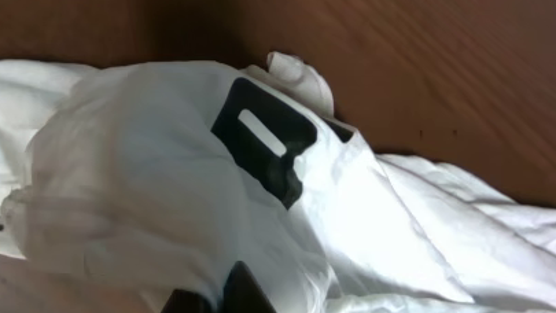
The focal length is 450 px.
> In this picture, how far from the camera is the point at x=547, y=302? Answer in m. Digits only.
0.404
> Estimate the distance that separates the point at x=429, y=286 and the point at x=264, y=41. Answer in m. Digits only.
0.217
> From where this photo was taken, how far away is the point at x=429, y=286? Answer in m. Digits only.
0.352
